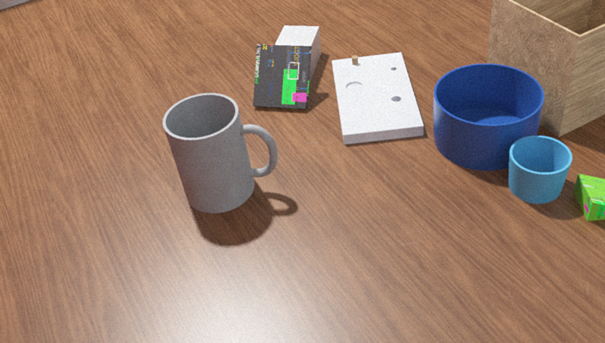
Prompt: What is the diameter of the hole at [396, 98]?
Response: 13 mm

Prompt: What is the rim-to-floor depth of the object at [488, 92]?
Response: 63 mm

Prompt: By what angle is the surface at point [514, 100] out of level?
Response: 88°

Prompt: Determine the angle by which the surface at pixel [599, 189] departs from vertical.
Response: 69°

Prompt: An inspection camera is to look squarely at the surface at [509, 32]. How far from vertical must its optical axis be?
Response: 90°

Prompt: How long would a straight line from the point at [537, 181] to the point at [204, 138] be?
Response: 348 mm

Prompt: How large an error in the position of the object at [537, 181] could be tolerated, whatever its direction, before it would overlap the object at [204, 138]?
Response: 250 mm

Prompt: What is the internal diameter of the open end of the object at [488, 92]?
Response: 117 mm

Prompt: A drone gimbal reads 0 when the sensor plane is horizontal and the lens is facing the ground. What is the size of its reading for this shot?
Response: 48°

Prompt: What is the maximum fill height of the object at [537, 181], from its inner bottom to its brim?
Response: 39 mm

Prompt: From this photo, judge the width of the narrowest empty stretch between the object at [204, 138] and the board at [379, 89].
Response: 107 mm

